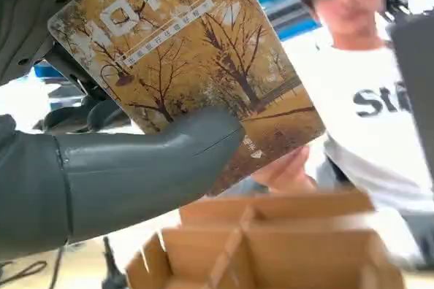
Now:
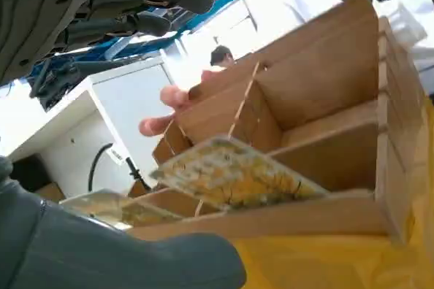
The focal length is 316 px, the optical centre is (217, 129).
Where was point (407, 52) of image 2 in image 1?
[398, 273]
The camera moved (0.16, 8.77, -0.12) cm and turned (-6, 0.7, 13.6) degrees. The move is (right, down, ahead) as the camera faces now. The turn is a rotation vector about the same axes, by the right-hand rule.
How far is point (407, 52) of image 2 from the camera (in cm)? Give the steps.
In image 1: (398, 273)
Lens distortion: small
Corrected for the turn = (398, 273) rotated by (6, -0.7, -13.6) degrees = (411, 191)
Parallax in y = 191 − 52 = 139 px
Pixels from centre = 191 − 129 = 62 px
Depth = (focal length × move down − pixels from centre × move ahead) ÷ parallax = (316 × 8.77 − 62 × (-0.12)) ÷ 139 = (2771.32 − (-7.44)) ÷ 139 = 2778.76 ÷ 139 = 20.0 cm
